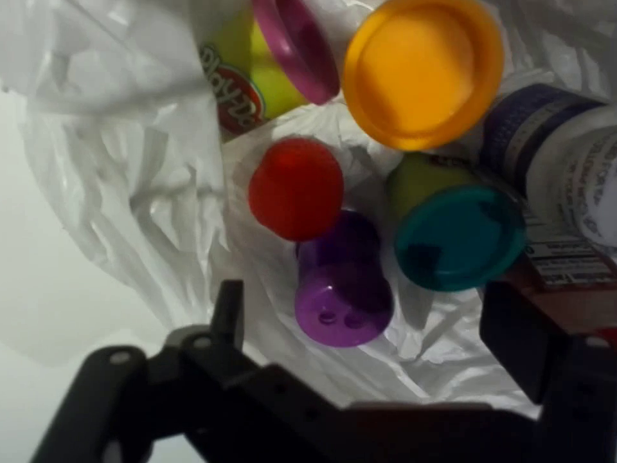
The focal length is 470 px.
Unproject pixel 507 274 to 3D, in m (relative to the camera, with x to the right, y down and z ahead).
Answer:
(0.082, 0.018, 0.202)

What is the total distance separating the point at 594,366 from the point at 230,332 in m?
0.085

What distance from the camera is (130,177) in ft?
0.520

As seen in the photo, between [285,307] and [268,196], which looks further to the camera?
[285,307]

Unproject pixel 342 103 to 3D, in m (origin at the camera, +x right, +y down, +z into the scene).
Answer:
(0.014, -0.054, 0.200)

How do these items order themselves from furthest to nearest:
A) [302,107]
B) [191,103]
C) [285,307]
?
[285,307] > [302,107] > [191,103]

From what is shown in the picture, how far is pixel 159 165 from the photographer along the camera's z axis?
0.158 metres

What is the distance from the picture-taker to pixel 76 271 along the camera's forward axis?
0.917 feet

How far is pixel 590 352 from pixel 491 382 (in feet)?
0.540

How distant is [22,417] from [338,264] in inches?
12.67

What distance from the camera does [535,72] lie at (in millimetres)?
202

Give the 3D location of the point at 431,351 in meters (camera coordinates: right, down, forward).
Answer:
(0.069, 0.067, 0.270)

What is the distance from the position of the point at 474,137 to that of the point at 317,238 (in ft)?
0.273

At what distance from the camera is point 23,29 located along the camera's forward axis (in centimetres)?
11.3

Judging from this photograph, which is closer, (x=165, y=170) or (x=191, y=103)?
(x=191, y=103)

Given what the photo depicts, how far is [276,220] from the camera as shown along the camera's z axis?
20.7 centimetres

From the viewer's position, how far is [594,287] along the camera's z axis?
0.188 metres

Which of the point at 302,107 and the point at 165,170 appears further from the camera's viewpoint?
the point at 302,107

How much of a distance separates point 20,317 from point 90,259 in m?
0.149

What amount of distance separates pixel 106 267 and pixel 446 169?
0.153 meters

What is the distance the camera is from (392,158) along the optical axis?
0.224 m

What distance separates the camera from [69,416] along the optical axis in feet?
0.285

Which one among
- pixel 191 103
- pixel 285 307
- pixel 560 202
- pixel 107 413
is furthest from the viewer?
pixel 285 307
